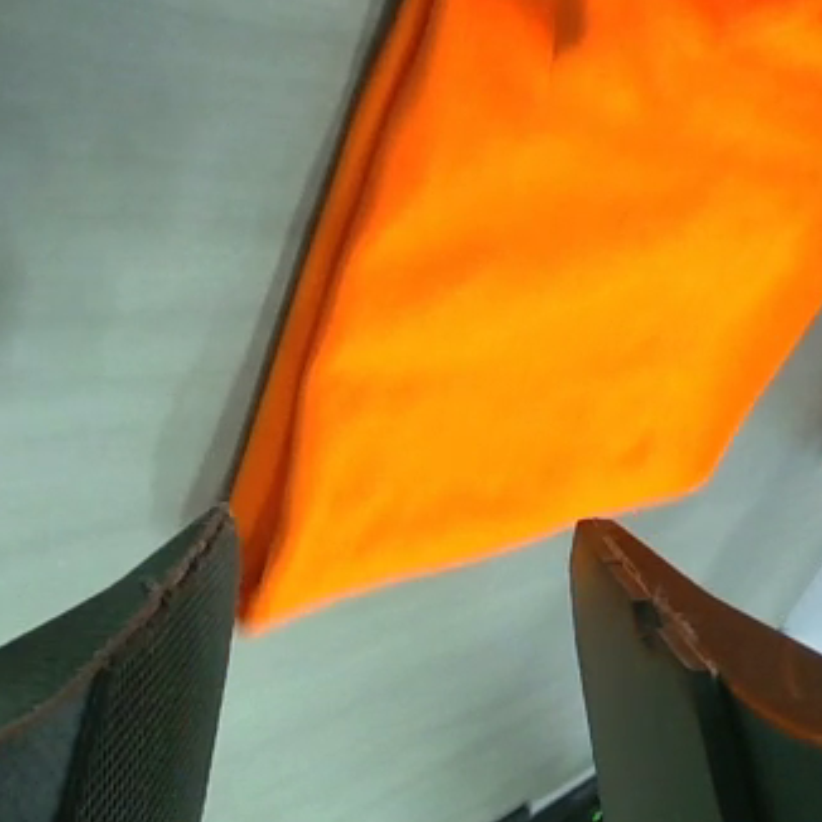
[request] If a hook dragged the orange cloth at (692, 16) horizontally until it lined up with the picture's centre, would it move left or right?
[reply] left
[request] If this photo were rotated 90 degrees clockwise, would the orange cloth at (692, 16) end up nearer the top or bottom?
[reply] bottom
